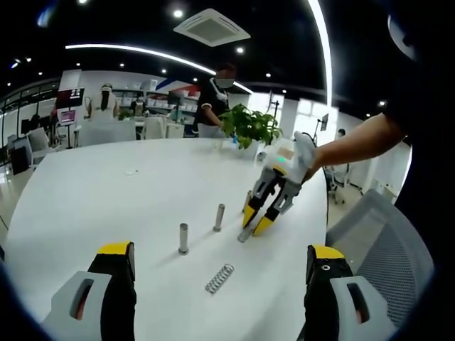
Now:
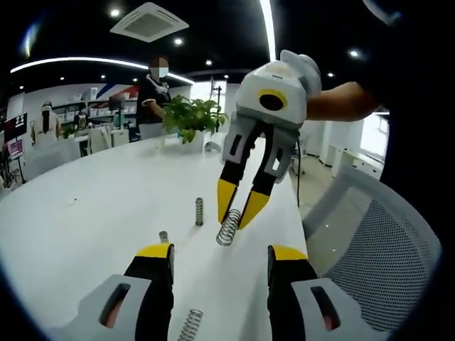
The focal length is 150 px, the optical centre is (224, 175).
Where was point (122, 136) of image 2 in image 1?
[177, 130]
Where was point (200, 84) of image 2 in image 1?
[259, 95]
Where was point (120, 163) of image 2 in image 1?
[179, 153]
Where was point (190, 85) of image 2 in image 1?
[249, 94]
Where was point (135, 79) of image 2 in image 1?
[195, 79]
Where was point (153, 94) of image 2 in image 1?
[213, 99]
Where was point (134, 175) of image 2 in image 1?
[193, 165]
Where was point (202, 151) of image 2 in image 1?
[255, 159]
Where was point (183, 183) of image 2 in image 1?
[236, 181]
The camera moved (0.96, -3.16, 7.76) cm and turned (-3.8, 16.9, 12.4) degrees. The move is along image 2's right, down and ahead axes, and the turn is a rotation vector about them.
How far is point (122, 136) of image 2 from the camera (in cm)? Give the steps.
Match in image 1: (177, 130)
Lens distortion: too large to triangulate
Depth ~ 238.3 cm
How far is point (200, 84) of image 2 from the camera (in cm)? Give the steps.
Match in image 1: (259, 95)
Lens distortion: too large to triangulate
Depth ~ 459.6 cm
